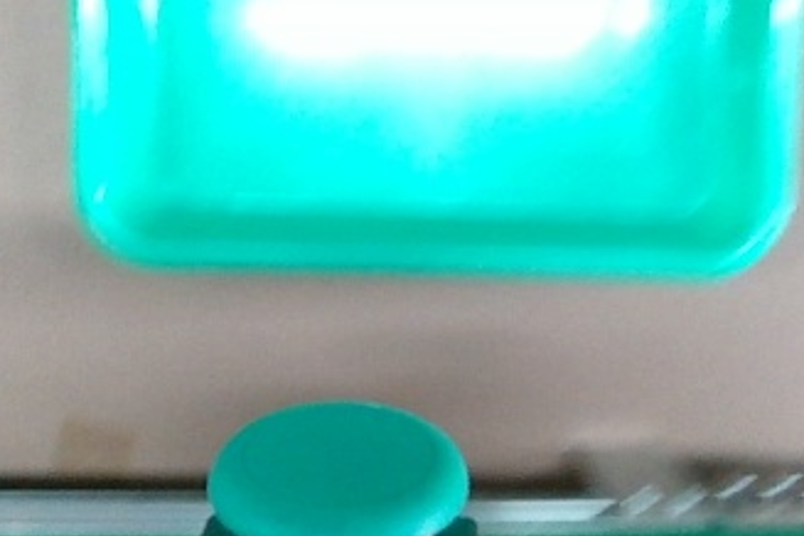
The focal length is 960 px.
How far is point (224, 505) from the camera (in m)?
0.137
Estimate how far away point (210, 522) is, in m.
0.152
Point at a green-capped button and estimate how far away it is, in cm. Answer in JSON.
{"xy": [323, 483], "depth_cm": 14.1}
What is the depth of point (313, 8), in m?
0.349
